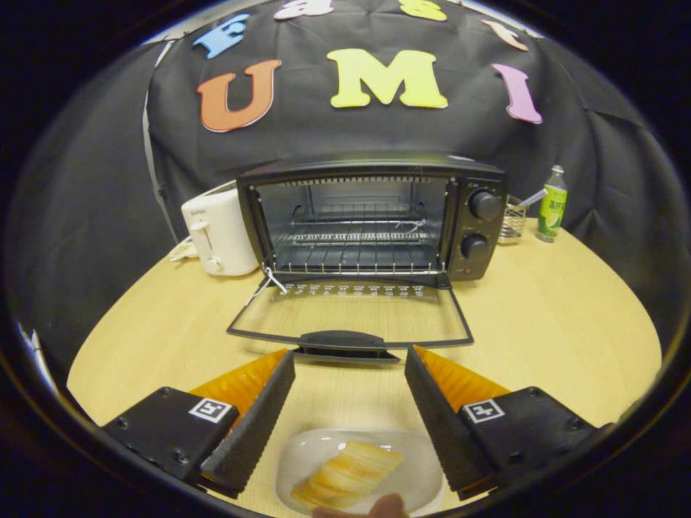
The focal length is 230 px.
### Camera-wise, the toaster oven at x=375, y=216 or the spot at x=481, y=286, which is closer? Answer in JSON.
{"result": "spot at x=481, y=286"}

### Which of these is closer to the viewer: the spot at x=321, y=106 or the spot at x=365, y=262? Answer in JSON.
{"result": "spot at x=365, y=262"}

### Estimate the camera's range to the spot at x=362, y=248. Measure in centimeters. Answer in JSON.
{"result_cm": 35.1}

